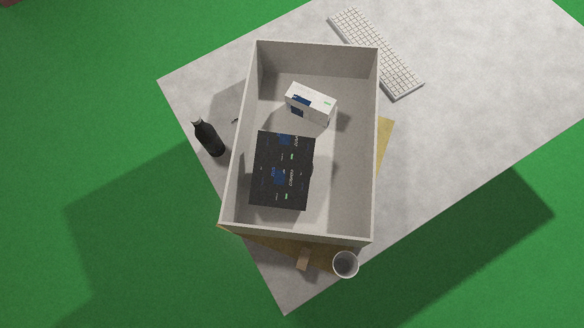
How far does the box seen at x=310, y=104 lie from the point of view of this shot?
Looks like 1.018 m.
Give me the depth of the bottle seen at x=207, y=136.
Roughly 0.945 m.
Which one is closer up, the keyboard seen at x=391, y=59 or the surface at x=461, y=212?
The keyboard seen at x=391, y=59 is nearer.
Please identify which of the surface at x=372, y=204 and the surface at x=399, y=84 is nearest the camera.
The surface at x=372, y=204, I think.
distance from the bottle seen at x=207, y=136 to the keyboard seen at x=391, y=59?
About 0.714 m apart.
